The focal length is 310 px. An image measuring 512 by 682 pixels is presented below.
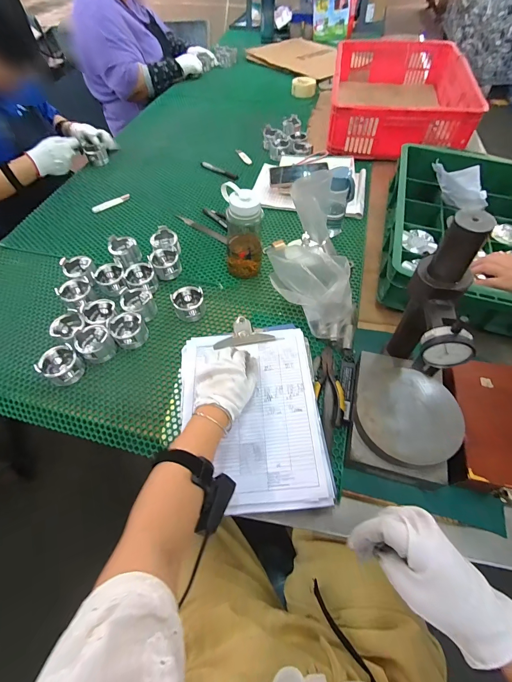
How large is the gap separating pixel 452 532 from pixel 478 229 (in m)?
0.406

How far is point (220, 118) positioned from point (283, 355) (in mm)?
1086

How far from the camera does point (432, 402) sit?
1.497 ft

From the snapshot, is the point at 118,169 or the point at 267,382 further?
the point at 118,169

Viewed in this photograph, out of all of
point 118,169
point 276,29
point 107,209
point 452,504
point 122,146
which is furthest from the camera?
point 276,29

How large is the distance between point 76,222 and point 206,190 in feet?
1.209

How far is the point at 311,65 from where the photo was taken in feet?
5.004

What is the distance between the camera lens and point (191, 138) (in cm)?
109.9

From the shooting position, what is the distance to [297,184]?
620 mm

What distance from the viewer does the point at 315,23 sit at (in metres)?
1.763

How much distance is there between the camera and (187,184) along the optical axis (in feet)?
3.063

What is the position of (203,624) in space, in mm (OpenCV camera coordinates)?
(-77, 414, 453)

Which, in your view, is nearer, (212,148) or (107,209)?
(107,209)

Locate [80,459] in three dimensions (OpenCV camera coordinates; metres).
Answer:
(-0.927, 0.630, 1.640)

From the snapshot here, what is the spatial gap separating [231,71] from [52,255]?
1.366 meters

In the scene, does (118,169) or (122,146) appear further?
(122,146)

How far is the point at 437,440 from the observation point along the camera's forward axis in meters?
0.425

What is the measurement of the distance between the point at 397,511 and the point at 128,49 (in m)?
1.906

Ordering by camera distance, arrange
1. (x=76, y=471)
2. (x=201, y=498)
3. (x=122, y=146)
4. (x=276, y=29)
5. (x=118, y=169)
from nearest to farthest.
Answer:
(x=201, y=498) < (x=118, y=169) < (x=122, y=146) < (x=76, y=471) < (x=276, y=29)

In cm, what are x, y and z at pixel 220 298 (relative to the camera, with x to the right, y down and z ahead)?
(-7.9, -9.5, 69.0)

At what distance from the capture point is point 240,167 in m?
0.991

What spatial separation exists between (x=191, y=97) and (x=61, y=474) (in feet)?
6.286

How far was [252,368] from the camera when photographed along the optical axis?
0.544 meters
